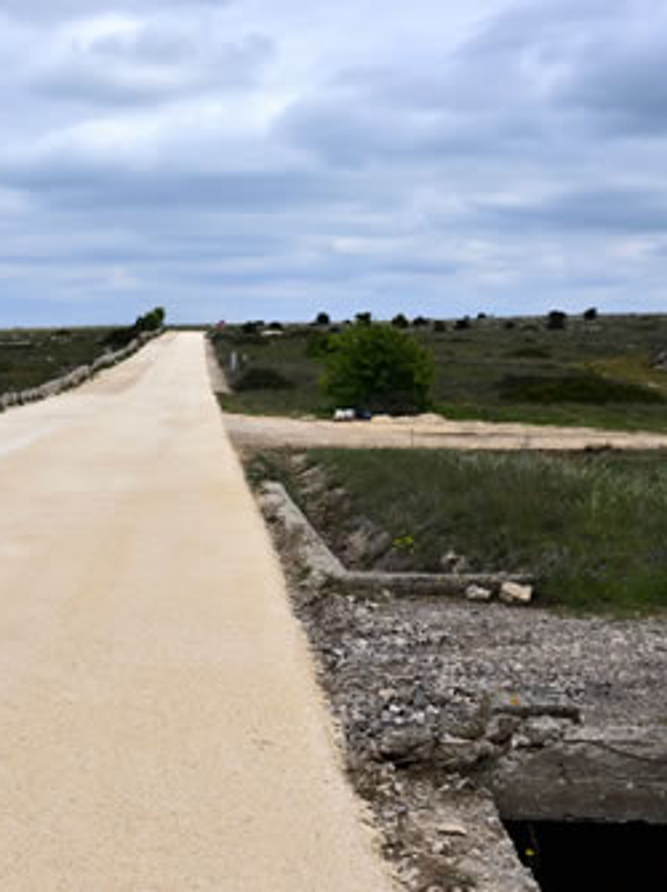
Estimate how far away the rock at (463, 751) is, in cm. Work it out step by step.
Edge pixels: (436, 746), (499, 752)
True span ≈ 31.5 cm
Apparent span = sqrt((499 - 436)^2 + (752 - 746)^2) = 63 px
Focal length ≈ 1130 px
Distance from the camera = focal length * true span / apparent span = 1130 * 31.5 / 63 = 565.0 cm
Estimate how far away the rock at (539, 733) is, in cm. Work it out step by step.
Edge pixels: (516, 734), (572, 726)
True span ≈ 28.5 cm
Apparent span = sqrt((572 - 516)^2 + (734 - 726)^2) = 57 px
Distance from the camera = focal length * true span / apparent span = 1130 * 28.5 / 57 = 565.0 cm
